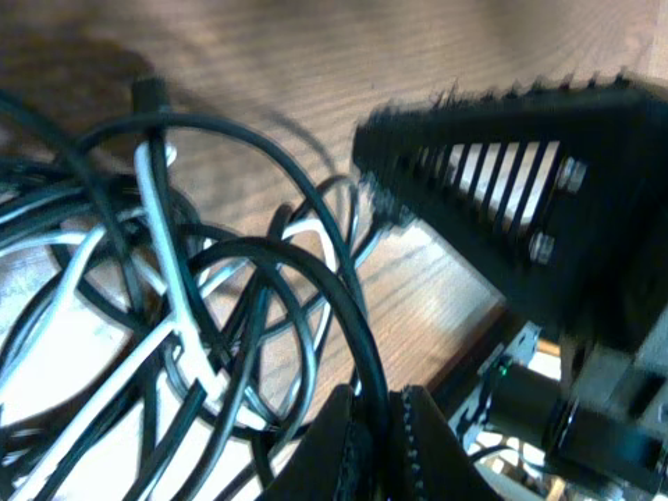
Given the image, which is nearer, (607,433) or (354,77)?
(354,77)

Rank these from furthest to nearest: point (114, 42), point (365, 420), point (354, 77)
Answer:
point (354, 77)
point (114, 42)
point (365, 420)

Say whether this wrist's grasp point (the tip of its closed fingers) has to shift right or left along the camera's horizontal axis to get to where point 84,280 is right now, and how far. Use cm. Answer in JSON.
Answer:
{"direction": "left", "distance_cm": 8.9}

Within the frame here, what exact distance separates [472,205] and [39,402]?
6.02 inches

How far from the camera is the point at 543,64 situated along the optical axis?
0.376 metres

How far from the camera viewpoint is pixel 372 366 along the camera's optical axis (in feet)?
0.275

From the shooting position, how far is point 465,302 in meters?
0.382

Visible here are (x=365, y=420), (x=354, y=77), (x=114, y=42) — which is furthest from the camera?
(x=354, y=77)

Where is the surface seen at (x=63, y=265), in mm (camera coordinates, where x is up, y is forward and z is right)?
(-5, 148, -83)

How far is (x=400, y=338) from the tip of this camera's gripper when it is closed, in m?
0.229

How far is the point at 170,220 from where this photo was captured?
0.479 feet

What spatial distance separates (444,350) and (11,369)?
30.7 centimetres

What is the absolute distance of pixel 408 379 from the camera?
34.3 cm

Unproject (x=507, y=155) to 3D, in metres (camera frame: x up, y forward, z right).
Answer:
(0.026, 0.118, 0.047)

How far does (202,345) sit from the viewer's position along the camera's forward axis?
0.153 meters

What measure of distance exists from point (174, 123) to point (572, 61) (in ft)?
1.387

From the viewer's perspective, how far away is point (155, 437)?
177mm

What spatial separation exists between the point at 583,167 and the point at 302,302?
16.2 centimetres

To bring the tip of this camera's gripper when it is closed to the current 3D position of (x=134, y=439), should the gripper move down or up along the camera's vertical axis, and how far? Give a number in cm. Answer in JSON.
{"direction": "down", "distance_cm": 4.0}

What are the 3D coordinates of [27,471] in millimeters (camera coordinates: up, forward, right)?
(-72, 157, -99)

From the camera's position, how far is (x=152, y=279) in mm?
166

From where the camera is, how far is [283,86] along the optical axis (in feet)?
0.635

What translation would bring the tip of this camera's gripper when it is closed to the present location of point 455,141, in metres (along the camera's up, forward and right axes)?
(0.063, 0.025, 0.024)

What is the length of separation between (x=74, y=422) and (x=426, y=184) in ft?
0.451

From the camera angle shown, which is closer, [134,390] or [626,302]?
[626,302]

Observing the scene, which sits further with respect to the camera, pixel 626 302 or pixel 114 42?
pixel 114 42

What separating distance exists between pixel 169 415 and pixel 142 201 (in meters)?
0.095
